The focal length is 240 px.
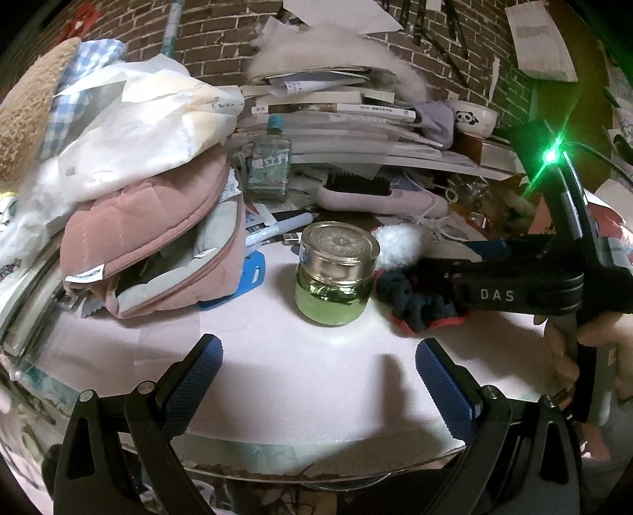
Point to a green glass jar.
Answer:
[336, 277]

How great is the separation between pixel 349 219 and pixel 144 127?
0.226 metres

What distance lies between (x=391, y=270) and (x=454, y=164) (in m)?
0.265

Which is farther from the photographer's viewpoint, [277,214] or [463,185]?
[463,185]

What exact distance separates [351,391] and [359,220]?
20.0cm

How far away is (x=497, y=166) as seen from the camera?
315 mm

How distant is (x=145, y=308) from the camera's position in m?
0.103

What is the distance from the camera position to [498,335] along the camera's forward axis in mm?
148

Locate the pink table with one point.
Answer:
(276,364)

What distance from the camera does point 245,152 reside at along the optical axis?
0.876 ft

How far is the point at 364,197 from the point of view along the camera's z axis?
0.883 ft

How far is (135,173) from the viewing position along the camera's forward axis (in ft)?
0.261

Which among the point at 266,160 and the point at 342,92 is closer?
the point at 266,160

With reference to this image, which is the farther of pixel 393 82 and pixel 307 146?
pixel 393 82

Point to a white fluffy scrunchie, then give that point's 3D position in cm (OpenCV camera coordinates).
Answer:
(400,246), at (5.5, -1.6, 15.4)

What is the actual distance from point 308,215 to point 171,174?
0.158m

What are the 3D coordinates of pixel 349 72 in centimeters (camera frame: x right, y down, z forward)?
(4.9, -29.5, 27.2)

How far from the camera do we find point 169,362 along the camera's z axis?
0.106 metres

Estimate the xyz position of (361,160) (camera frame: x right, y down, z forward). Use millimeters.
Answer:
(56, -139, 282)

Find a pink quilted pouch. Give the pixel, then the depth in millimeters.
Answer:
[158, 237], 95 millimeters

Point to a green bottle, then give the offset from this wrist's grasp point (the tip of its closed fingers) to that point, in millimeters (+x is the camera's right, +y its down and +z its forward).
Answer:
[269, 170], offset (-55, -152, 134)

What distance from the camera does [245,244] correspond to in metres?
0.150
